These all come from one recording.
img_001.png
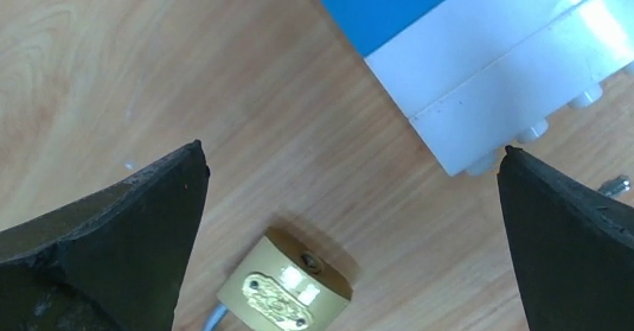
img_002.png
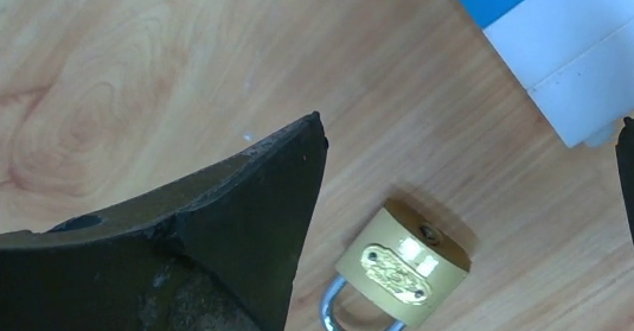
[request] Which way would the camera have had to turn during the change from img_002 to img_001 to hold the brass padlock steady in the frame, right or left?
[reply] left
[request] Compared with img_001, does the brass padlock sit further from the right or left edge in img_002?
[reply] left
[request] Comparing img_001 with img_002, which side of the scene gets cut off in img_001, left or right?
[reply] left
